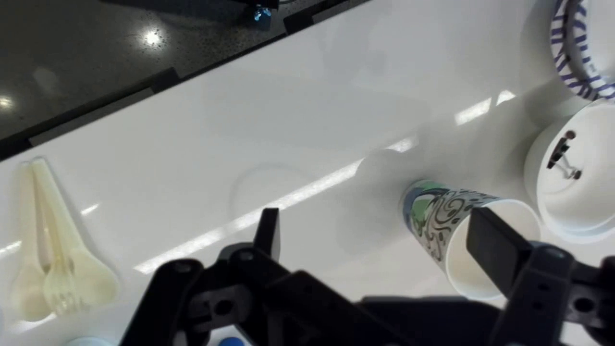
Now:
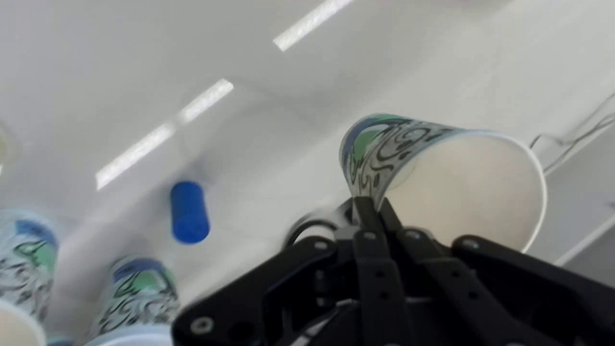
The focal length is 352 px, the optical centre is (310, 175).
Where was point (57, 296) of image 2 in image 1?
out of view
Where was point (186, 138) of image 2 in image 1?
hidden
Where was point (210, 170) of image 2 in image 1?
hidden
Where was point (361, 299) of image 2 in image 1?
on the gripper
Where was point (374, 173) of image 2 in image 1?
moved
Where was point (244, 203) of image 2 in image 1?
out of view
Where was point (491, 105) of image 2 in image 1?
hidden
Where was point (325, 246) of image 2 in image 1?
on the gripper
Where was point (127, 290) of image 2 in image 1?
out of view
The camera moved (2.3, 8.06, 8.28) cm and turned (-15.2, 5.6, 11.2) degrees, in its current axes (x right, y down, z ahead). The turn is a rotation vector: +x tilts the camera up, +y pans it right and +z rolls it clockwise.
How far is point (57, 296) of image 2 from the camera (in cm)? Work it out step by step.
Match in image 1: out of view, so can't triangulate
Depth by eye ≈ 33.4 cm
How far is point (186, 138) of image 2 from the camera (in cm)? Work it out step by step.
Match in image 1: hidden, so can't triangulate
Depth by eye ≈ 30.9 cm
